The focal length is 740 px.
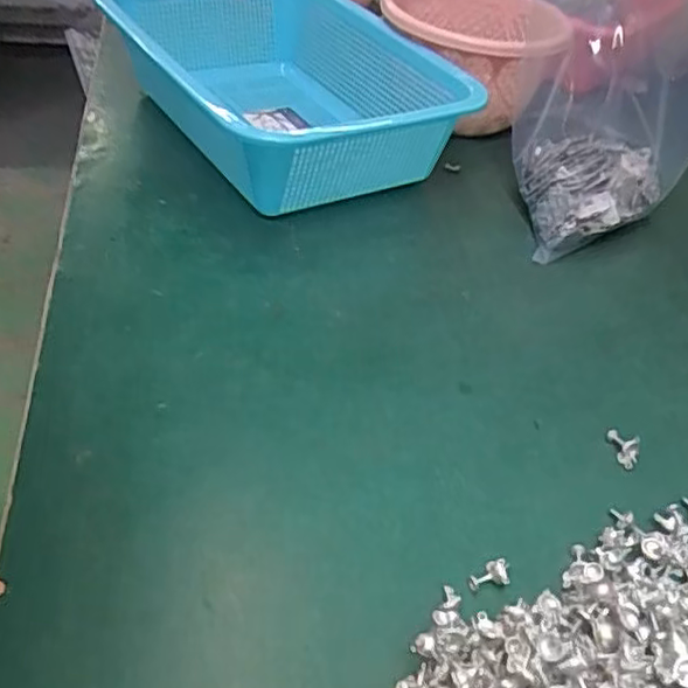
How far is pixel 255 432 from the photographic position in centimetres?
34.2

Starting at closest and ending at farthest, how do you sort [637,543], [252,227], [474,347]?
1. [637,543]
2. [474,347]
3. [252,227]

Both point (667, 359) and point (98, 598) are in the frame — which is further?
point (667, 359)

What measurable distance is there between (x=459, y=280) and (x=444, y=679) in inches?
10.00

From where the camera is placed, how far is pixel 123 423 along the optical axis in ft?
1.100

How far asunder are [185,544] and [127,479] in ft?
0.135

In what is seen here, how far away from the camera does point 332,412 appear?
1.172ft

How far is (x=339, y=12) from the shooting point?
1.710 feet

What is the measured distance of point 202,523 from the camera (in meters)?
0.304

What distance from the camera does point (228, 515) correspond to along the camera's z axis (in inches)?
12.13

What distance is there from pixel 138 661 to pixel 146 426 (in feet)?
0.351

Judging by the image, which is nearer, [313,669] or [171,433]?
[313,669]

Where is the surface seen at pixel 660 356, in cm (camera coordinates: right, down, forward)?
(18.0, 0.7, 41.6)

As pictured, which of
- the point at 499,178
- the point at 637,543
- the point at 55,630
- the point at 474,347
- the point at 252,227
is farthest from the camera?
the point at 499,178

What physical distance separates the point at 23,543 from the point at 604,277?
1.192ft

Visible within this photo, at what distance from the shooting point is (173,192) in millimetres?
468

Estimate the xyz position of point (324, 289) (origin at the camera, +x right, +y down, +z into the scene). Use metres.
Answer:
(-0.011, -0.031, 0.420)

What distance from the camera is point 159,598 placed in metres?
0.279

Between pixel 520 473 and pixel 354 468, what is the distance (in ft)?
0.261

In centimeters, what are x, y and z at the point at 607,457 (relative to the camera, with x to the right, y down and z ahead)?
(12.8, 5.5, 35.6)

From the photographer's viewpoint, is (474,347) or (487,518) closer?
(487,518)

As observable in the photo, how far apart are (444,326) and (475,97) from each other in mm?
157

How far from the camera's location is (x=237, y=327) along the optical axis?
39.0 cm
